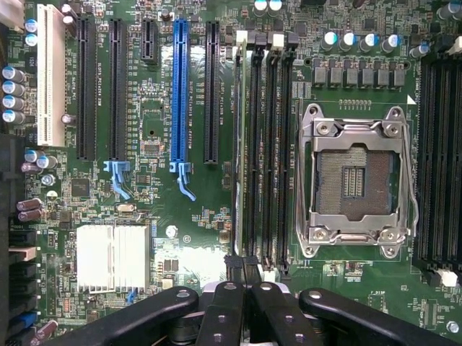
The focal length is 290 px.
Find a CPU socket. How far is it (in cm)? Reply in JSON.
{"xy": [356, 189], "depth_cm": 18.9}
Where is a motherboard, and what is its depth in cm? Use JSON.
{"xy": [196, 132], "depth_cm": 18.9}
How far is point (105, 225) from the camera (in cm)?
19.0
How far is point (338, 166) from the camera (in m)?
0.188
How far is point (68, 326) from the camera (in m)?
0.193
